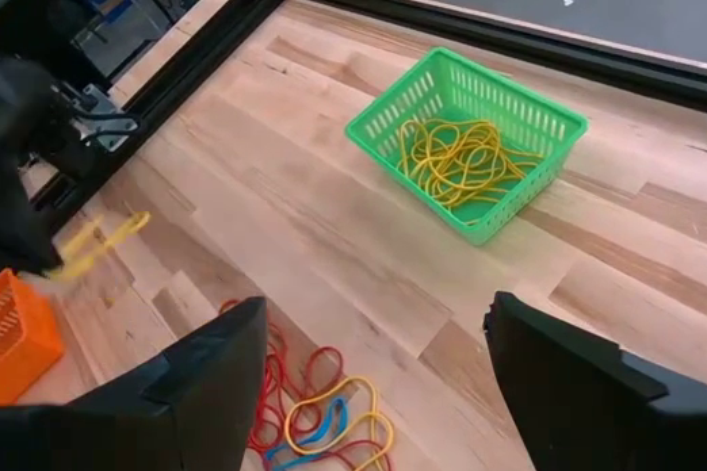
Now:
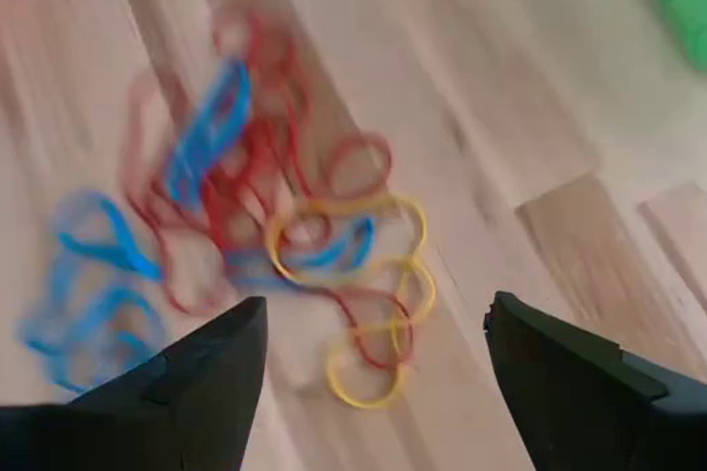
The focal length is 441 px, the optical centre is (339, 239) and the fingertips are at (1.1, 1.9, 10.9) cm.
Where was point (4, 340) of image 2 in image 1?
out of view
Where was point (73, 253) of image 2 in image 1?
out of view
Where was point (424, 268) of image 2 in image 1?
[381, 414]
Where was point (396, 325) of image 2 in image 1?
[376, 457]
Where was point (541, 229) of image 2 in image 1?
[436, 363]
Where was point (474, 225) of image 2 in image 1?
[400, 376]
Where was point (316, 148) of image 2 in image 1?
[296, 366]
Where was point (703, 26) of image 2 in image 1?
[474, 223]
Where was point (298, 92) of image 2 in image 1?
[276, 336]
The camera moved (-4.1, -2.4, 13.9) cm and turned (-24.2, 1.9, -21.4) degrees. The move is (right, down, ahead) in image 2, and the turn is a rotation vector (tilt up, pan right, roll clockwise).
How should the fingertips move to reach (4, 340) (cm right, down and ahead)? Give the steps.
Match in image 1: out of view, so can't triangulate
Depth ≈ 23.6 cm
Right of the camera ≈ -18.2 cm
Down from the camera ≈ 5.5 cm
Offset = (right, down, depth) - fingertips = (-18.2, 5.5, 23.6) - (1.1, 1.9, 10.9) = (-19.3, 3.6, 12.7) cm
If I closed now, would that point be between the fingertips? no
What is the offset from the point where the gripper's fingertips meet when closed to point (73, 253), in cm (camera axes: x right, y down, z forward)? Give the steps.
Match in image 1: out of view, so can't triangulate
Depth ≈ 23.7 cm
Right of the camera ≈ -14.5 cm
Down from the camera ≈ 0.8 cm
Offset = (right, down, depth) - fingertips = (-14.5, 0.8, 23.7) - (1.1, 1.9, 10.9) = (-15.6, -1.1, 12.8) cm
If I closed now, would that point be between the fingertips? no
